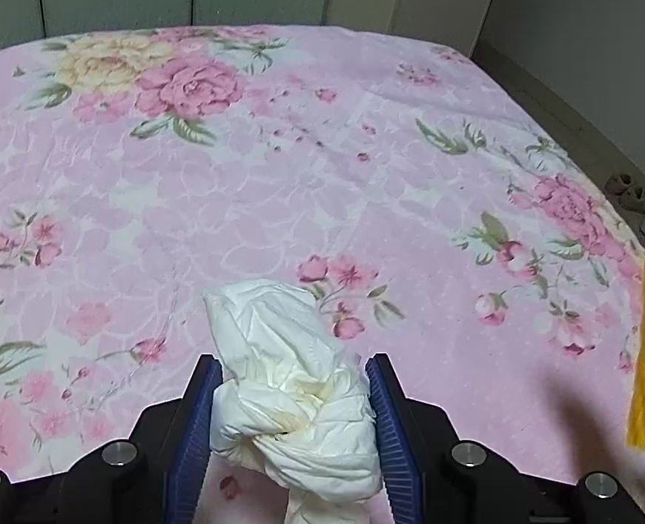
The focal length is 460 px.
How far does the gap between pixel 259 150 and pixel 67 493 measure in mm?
240

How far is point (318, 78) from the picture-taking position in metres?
0.343

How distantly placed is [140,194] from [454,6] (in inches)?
41.37

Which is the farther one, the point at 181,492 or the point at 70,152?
the point at 70,152

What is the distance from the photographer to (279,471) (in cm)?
9.7

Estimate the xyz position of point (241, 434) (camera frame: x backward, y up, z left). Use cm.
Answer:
(-10.1, -4.1, 1.9)

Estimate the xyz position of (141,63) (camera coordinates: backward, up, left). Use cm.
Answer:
(-31.2, 15.5, 13.8)

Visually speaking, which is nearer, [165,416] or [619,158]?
[165,416]

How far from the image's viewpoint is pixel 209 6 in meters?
0.979

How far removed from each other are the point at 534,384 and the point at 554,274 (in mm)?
83

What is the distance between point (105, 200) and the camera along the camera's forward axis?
22.8cm

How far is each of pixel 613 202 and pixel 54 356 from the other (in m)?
1.995

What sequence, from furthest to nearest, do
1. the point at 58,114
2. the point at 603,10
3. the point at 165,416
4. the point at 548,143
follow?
the point at 603,10, the point at 548,143, the point at 58,114, the point at 165,416

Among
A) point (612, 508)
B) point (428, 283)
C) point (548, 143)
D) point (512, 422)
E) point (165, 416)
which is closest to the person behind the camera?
point (612, 508)

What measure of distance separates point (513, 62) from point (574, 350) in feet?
7.999

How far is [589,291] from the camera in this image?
0.254m

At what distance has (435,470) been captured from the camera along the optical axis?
0.076 meters

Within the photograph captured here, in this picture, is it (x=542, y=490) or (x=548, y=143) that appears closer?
(x=542, y=490)

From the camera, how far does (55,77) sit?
0.932ft

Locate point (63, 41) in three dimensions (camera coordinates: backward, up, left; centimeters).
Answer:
(-31.8, 19.3, 22.2)

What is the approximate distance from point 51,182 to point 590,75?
7.609 ft

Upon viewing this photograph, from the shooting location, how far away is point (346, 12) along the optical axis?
1076 mm

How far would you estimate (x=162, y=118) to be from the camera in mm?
278
